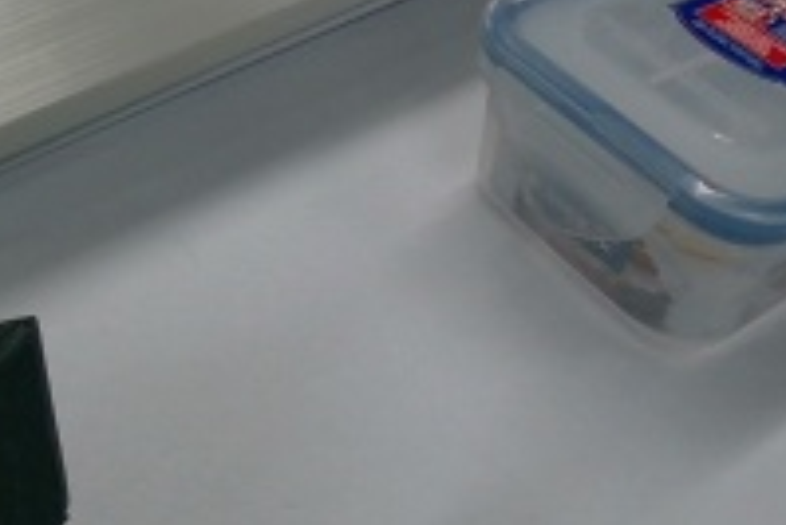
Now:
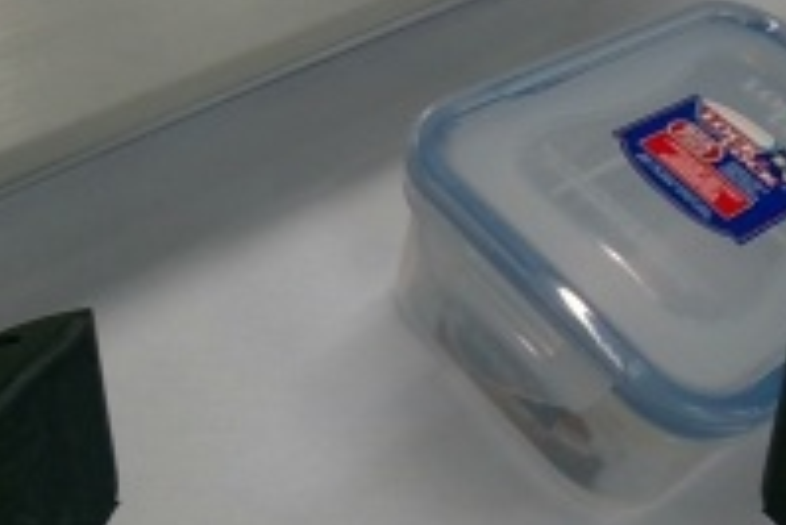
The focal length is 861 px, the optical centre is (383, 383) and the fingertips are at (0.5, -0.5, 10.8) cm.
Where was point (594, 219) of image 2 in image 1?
[651, 72]
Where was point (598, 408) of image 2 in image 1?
[657, 230]
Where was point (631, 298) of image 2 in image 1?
[688, 132]
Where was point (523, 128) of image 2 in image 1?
[586, 6]
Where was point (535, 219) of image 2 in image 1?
[596, 73]
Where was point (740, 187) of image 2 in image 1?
out of view
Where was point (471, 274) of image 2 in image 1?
[541, 125]
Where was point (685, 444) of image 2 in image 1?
[746, 253]
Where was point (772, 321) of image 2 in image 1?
out of view
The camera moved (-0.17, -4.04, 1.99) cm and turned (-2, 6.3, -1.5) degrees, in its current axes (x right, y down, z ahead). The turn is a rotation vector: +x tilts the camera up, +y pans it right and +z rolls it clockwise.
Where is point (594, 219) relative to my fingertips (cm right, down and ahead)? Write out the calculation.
Same point in image 1: (651, 72)
Lens distortion: small
Without the rotation = (651, 72) rotated by (2, -6.3, 1.5) degrees = (561, 53)
Parallax in y = 53 - 219 = -166 px
Pixels from centre = 53 - 383 = -330 px
Depth = (focal length * move down - pixels from centre * move ahead) / parallax = (861 * (-4.04) - (-330) * 1.99) / (-166) = (-3478.44 - (-656.7)) / (-166) = -2821.74 / (-166) = 17.0 cm
Right of the camera = (x - centre x) * depth / focal length = (594 - 383) * 17.0 / 861 = 4.2 cm
Down from the camera = (y - centre y) * depth / focal length = (219 - 383) * 17.0 / 861 = -3.2 cm
From the fingertips = (right, down, depth) - fingertips = (4.2, -3.2, 17.0) - (0.5, -0.5, 10.8) = (3.7, -2.7, 6.2) cm
If I closed now, would that point be between the fingertips? no
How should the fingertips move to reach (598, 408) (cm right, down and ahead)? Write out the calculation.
Same point in image 1: (657, 230)
Lens distortion: small
Without the rotation = (657, 230) rotated by (2, -6.3, 1.5) degrees = (561, 209)
Parallax in y = 209 - 408 = -199 px
Pixels from centre = 209 - 383 = -174 px
Depth = (focal length * move down - pixels from centre * move ahead) / parallax = (861 * (-4.04) - (-174) * 1.99) / (-199) = (-3478.44 - (-346.26)) / (-199) = -3132.18 / (-199) = 15.7 cm
Right of the camera = (x - centre x) * depth / focal length = (598 - 383) * 15.7 / 861 = 3.9 cm
Down from the camera = (y - centre y) * depth / focal length = (408 - 383) * 15.7 / 861 = 0.5 cm
From the fingertips = (right, down, depth) - fingertips = (3.9, 0.5, 15.7) - (0.5, -0.5, 10.8) = (3.4, 1.0, 4.9) cm
If I closed now, would that point be between the fingertips? no
